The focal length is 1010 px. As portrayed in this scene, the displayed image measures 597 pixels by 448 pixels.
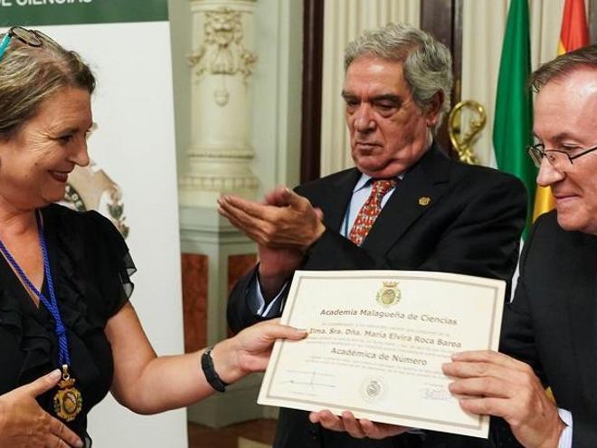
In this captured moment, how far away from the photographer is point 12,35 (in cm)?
221

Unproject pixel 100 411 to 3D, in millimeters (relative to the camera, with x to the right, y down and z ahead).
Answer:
(-708, 671, 3583)

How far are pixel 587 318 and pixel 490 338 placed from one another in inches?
13.2

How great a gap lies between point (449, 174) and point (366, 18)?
2.83 metres

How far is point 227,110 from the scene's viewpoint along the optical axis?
604cm

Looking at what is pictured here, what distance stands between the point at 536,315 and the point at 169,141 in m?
1.71

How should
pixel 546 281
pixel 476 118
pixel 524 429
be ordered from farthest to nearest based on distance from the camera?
pixel 476 118 > pixel 546 281 > pixel 524 429

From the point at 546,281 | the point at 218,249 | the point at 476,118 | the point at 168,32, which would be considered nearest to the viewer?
the point at 546,281

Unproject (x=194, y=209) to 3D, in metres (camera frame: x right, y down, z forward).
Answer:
(-0.62, -0.09, 5.98)

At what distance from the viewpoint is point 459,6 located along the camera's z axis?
520 cm

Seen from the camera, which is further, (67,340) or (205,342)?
(205,342)

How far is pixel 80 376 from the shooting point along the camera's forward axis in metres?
2.22

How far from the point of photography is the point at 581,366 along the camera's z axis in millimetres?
2137

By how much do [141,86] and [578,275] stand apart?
6.12 feet

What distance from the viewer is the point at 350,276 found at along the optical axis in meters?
2.17

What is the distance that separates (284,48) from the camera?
19.7 ft

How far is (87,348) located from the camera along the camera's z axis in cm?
227

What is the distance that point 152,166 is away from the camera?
3.59 metres

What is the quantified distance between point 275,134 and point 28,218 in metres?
3.84

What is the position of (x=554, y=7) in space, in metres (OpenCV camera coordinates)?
(1.16, -0.99, 4.64)

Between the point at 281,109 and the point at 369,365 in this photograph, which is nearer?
the point at 369,365

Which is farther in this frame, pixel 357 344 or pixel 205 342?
pixel 205 342

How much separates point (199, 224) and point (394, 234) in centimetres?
341
